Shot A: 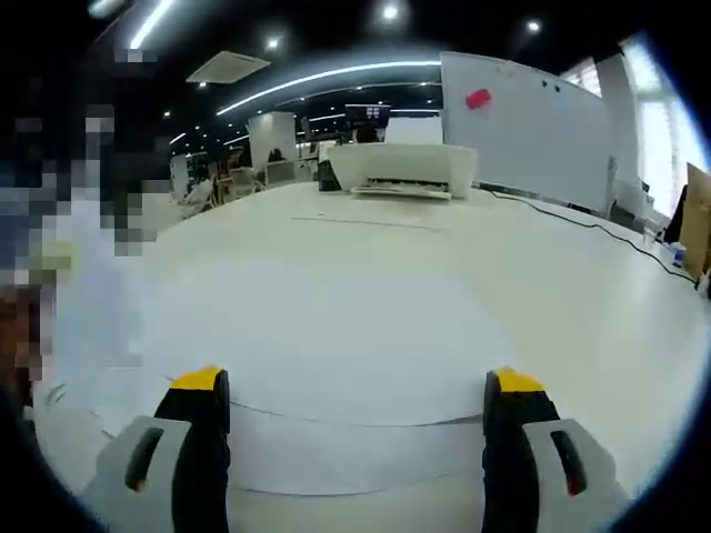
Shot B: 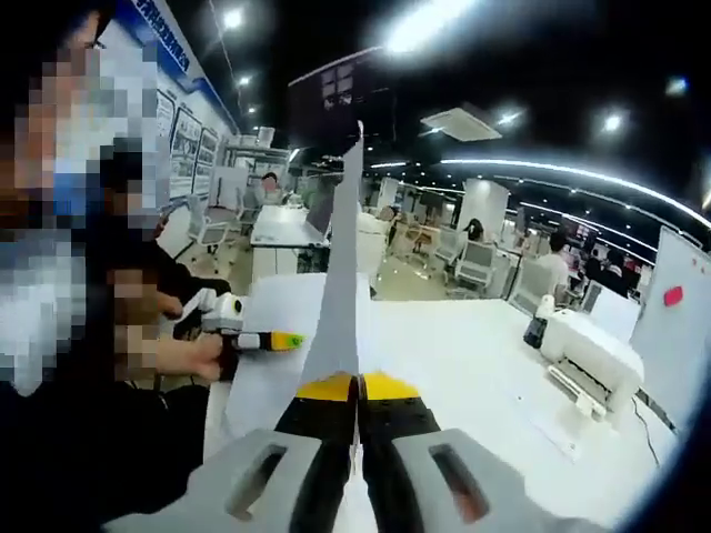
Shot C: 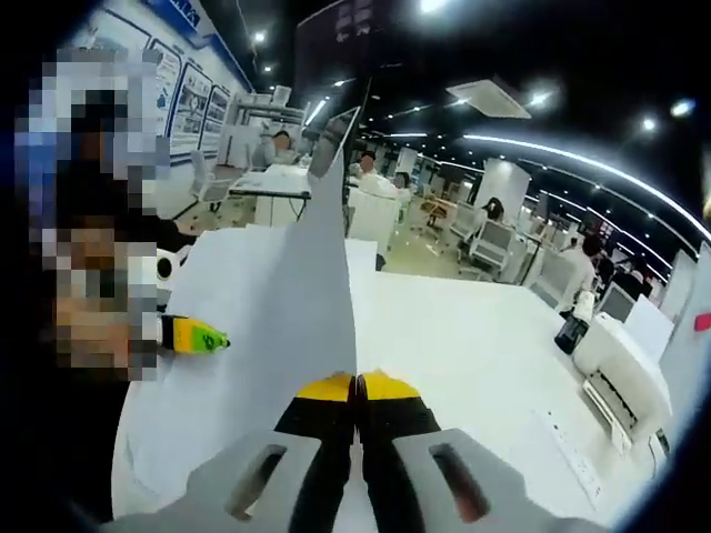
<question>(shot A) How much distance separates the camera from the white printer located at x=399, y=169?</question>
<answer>61.4cm</answer>
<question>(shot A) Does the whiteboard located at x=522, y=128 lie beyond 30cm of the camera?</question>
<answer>yes</answer>
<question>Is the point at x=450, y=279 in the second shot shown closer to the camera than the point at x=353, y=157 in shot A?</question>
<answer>no</answer>
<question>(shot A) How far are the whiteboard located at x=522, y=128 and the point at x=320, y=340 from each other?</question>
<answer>103.6cm</answer>
